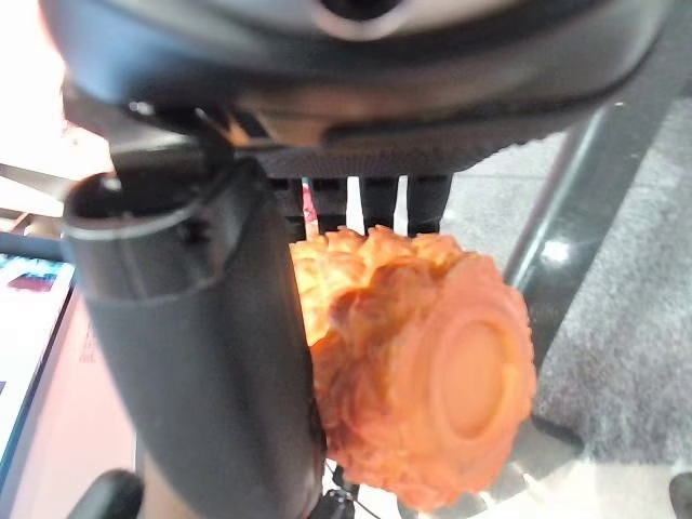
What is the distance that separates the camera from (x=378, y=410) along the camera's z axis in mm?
70

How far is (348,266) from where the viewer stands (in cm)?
8.8

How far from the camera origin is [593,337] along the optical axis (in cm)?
21.9

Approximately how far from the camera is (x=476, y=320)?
0.079 m

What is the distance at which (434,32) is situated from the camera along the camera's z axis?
0.038 metres

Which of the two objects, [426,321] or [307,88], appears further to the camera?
[426,321]

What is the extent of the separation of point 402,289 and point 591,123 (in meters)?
0.253

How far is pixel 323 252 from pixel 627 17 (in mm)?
76

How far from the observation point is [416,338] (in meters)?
0.071

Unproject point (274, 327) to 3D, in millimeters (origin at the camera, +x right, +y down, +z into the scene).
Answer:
(-11, 9, 53)

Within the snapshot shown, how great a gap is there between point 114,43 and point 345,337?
2.47 inches

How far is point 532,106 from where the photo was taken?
48mm

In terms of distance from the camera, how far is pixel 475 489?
0.079 meters

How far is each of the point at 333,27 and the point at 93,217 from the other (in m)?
0.037

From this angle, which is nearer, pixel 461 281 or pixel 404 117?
pixel 404 117

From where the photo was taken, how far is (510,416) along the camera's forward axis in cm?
8.3

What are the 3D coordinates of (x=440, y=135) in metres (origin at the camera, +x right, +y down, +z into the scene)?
(0.015, -0.021, 0.052)

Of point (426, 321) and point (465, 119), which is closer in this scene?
point (465, 119)

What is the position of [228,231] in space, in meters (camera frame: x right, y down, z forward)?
(-0.015, -0.005, 0.044)

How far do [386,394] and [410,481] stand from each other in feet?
0.070
